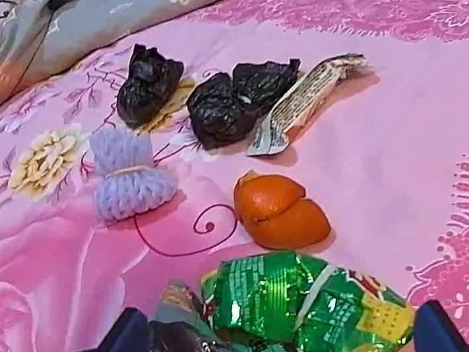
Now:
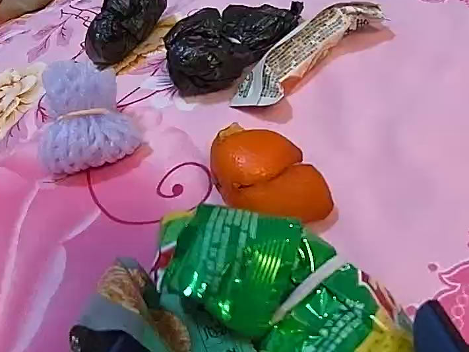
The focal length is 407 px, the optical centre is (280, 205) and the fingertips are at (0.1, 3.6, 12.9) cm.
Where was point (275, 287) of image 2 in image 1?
[289, 301]
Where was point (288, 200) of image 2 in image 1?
[295, 228]
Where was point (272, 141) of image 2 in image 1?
[281, 183]
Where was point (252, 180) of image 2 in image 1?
[267, 215]
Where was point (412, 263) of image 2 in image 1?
[393, 266]
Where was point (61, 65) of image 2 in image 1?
[105, 132]
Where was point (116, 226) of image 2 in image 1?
[163, 259]
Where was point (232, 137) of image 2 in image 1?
[249, 182]
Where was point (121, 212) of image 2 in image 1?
[166, 247]
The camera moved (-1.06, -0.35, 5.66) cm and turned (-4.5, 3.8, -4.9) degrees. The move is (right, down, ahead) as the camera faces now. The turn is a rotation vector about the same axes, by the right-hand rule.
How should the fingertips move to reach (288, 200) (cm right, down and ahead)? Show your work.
In image 1: (295, 228)
Lens distortion: small
With the camera's turn undone = (295, 228) rotated by (4.5, -3.8, 4.9) degrees = (267, 196)
Disparity in x = 267 - 288 = -21 px
Pixels from centre = 267 - 280 = -13 px
Depth = (focal length * move right - pixels from centre * move ahead) / disparity = (407 * (-1.06) - (-13) * 5.66) / (-21) = (-431.42 - (-73.58)) / (-21) = -357.84 / (-21) = 17.0 cm
Right of the camera = (x - centre x) * depth / focal length = (288 - 280) * 17.0 / 407 = 0.3 cm
Down from the camera = (y - centre y) * depth / focal length = (200 - 205) * 17.0 / 407 = -0.2 cm
From the fingertips = (right, down, depth) - fingertips = (0.3, -0.2, 17.0) - (0.1, 3.6, 12.9) = (0.2, -3.8, 4.1) cm
Between the fingers? no
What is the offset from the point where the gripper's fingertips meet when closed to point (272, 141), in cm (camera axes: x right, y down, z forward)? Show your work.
In image 1: (281, 183)
Lens distortion: small
With the camera's turn undone = (281, 183) rotated by (4.5, -3.8, 4.9) degrees = (257, 150)
Disparity in x = 257 - 272 = -15 px
Pixels from centre = 257 - 280 = -23 px
Depth = (focal length * move right - pixels from centre * move ahead) / disparity = (407 * (-1.06) - (-23) * 5.66) / (-15) = (-431.42 - (-130.18)) / (-15) = -301.24 / (-15) = 20.1 cm
Right of the camera = (x - centre x) * depth / focal length = (272 - 280) * 20.1 / 407 = -0.4 cm
Down from the camera = (y - centre y) * depth / focal length = (141 - 205) * 20.1 / 407 = -3.2 cm
From the fingertips = (right, down, depth) - fingertips = (-0.4, -3.2, 20.1) - (0.1, 3.6, 12.9) = (-0.5, -6.8, 7.2) cm
Between the fingers? no
